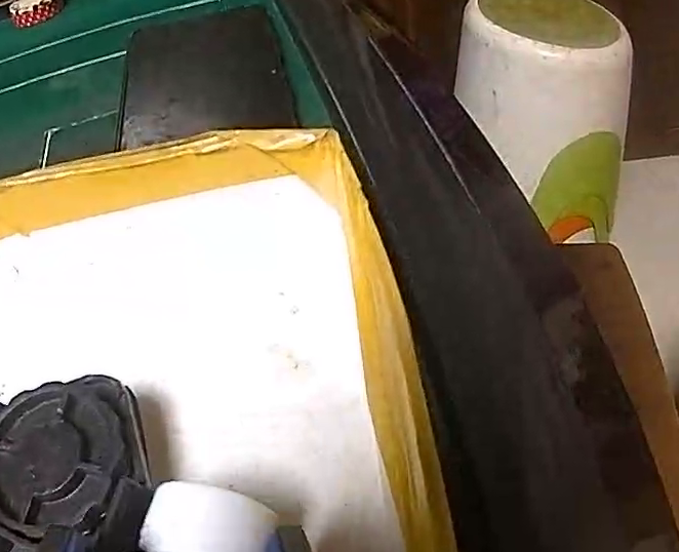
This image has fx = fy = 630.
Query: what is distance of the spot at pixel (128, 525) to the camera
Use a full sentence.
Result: Along the camera's viewing axis, the spot at pixel (128, 525) is 11.4 centimetres out.
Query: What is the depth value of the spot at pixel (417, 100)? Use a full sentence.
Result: In camera coordinates, the spot at pixel (417, 100) has a depth of 26.4 centimetres.
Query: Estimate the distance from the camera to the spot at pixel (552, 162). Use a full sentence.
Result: The distance from the camera to the spot at pixel (552, 162) is 93.1 centimetres.
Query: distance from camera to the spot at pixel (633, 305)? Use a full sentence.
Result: Along the camera's viewing axis, the spot at pixel (633, 305) is 55.0 centimetres out.
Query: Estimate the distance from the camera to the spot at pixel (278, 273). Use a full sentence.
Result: The camera sees the spot at pixel (278, 273) at a depth of 17.6 centimetres.
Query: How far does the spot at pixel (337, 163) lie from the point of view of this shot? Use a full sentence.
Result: The scene depth at the spot at pixel (337, 163) is 17.8 centimetres.
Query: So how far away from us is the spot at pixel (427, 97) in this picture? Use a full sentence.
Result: The z-distance from the camera to the spot at pixel (427, 97) is 26.7 centimetres.
